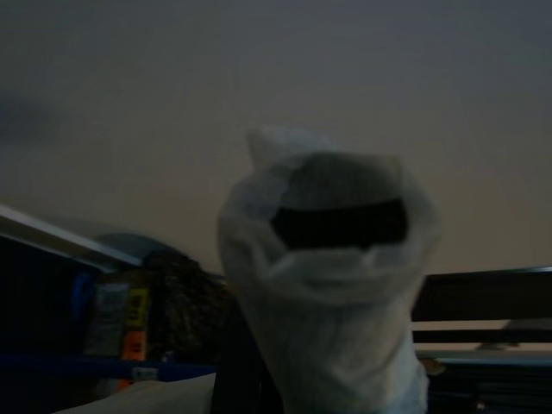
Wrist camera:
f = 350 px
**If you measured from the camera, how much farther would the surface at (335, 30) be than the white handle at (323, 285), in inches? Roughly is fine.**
roughly 9 inches

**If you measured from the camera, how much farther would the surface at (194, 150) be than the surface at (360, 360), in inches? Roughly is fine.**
roughly 15 inches

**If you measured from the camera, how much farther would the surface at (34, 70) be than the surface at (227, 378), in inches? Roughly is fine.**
roughly 10 inches

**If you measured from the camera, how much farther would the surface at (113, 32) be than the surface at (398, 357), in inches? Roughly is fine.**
roughly 9 inches

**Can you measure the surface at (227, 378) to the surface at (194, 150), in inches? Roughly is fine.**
roughly 15 inches

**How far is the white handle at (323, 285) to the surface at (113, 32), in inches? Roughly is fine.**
roughly 13 inches

